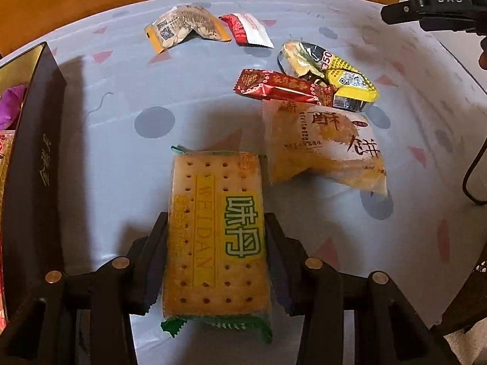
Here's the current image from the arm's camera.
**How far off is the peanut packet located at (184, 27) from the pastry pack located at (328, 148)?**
Estimated: 191 mm.

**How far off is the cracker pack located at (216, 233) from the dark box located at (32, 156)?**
Estimated: 119 mm.

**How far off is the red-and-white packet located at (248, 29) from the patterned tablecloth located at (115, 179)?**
Estimated: 211 mm.

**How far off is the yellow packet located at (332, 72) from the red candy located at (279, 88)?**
Estimated: 61 mm.

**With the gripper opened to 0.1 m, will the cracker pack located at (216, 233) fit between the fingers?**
Yes

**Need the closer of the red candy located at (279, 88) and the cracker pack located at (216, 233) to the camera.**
It's the cracker pack.

